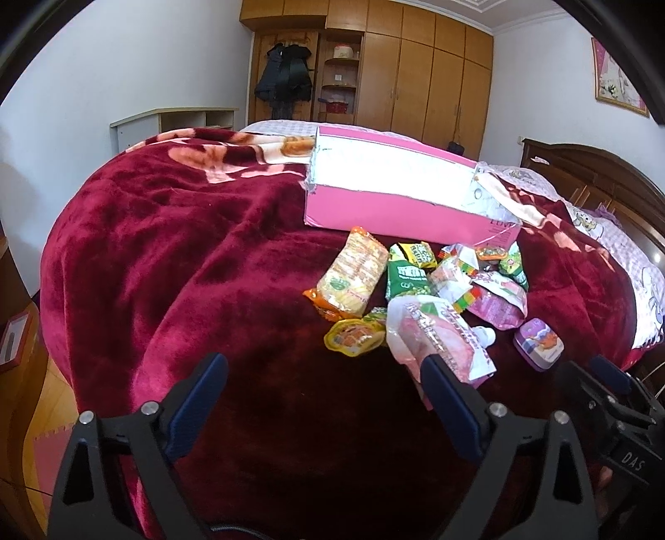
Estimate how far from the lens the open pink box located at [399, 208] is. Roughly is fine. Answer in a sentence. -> The camera sees the open pink box located at [399, 208] at a depth of 24 cm.
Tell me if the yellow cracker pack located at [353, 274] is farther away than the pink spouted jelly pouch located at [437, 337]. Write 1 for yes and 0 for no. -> 1
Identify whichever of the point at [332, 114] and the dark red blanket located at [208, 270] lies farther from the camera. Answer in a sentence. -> Seen from the camera, of the point at [332, 114] and the dark red blanket located at [208, 270] the further one is the point at [332, 114].
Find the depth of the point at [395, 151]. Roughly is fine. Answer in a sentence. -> From the viewpoint of this photo, the point at [395, 151] is 34 cm away.
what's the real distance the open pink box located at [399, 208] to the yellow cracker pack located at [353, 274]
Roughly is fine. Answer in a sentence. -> The open pink box located at [399, 208] and the yellow cracker pack located at [353, 274] sit about 9 cm from each other.
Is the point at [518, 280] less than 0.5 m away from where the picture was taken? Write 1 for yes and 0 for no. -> 1
